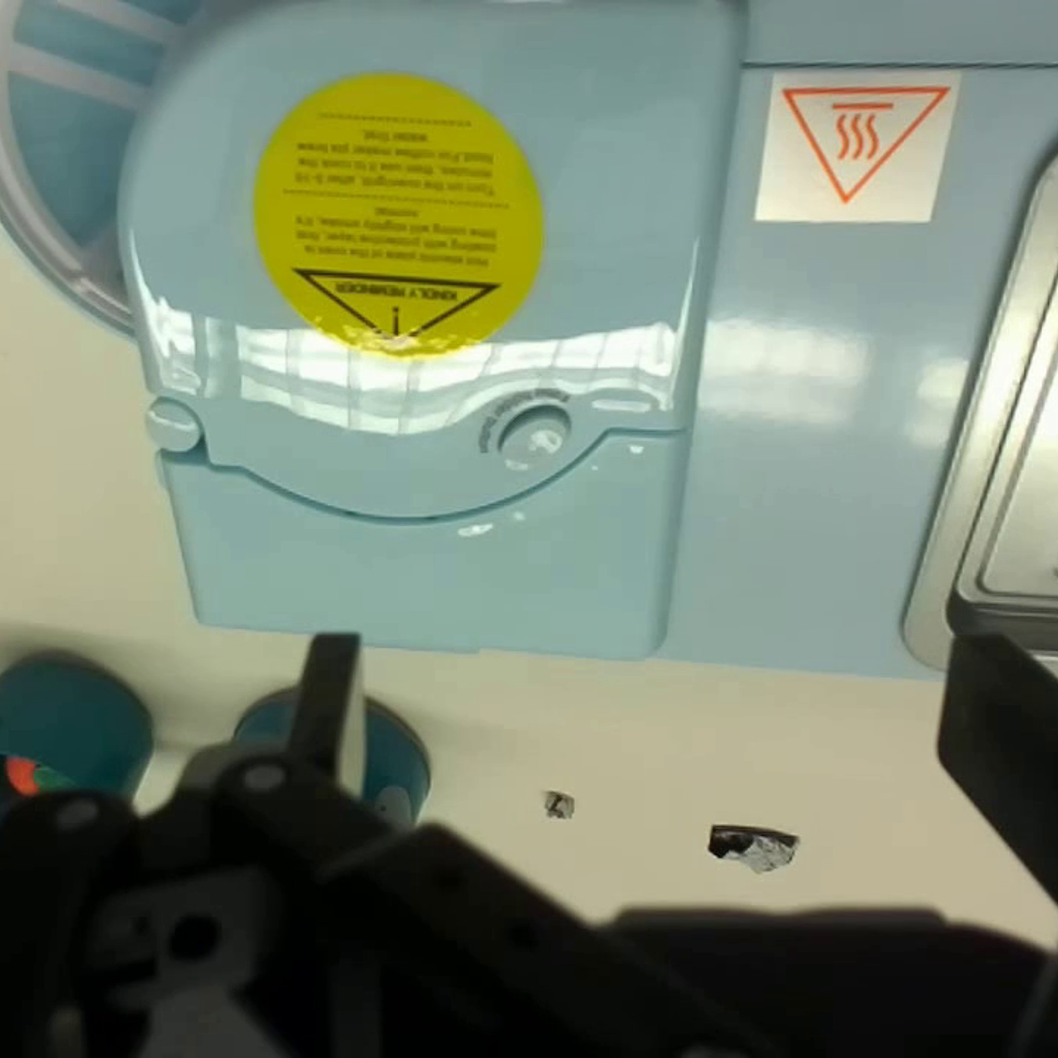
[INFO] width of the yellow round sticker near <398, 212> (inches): 2.5
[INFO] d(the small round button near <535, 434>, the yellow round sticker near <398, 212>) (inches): 2.4
